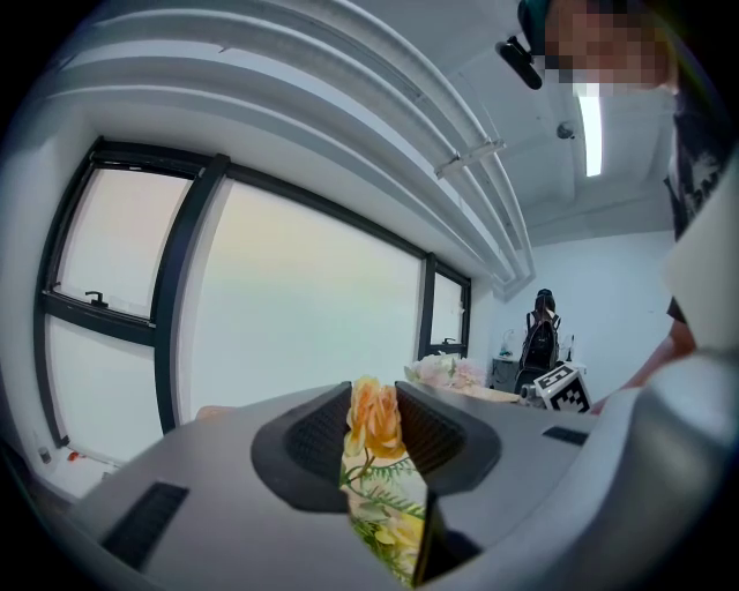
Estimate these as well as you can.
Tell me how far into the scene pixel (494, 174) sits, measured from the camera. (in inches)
31.6in
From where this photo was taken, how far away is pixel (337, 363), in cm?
106.1cm
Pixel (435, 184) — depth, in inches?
40.5in
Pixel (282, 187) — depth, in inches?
32.8in
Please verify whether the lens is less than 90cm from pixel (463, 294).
no
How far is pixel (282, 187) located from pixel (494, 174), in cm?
127.1cm
